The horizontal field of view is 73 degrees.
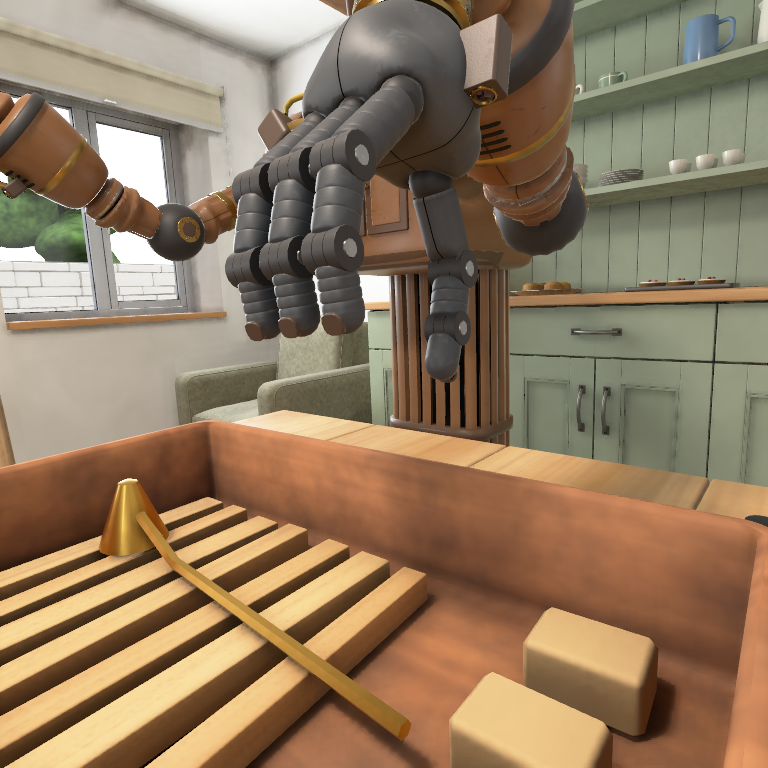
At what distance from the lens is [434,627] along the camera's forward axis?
22.6 centimetres

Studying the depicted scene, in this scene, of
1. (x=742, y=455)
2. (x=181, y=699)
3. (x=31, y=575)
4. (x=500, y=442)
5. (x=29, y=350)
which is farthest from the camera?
(x=29, y=350)

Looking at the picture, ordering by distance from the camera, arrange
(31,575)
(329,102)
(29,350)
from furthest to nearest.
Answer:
(29,350), (31,575), (329,102)

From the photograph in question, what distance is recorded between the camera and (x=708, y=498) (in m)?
0.373

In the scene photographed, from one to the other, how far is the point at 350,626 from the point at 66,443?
248.8 centimetres

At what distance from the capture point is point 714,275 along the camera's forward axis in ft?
5.697

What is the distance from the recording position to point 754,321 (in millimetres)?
1323

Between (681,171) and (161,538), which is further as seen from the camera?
(681,171)

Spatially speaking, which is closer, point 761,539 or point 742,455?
point 761,539

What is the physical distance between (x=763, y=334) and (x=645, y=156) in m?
0.836

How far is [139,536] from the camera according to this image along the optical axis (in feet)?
0.908

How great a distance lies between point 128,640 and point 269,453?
0.449ft

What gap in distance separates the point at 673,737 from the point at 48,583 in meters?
0.269

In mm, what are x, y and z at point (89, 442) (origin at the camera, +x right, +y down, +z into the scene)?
(-1334, 265, 2343)

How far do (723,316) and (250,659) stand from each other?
1.531 meters

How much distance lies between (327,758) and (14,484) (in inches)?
8.91

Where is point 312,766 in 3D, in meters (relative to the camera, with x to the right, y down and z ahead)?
(-0.022, 0.119, 0.161)

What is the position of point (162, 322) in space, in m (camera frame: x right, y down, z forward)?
(-1.098, -0.305, 2.565)

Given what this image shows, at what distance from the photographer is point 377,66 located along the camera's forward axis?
0.209 meters

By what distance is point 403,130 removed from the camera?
204mm

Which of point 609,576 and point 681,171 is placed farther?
point 681,171

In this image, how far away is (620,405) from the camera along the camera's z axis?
1.566 metres

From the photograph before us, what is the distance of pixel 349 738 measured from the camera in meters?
0.171
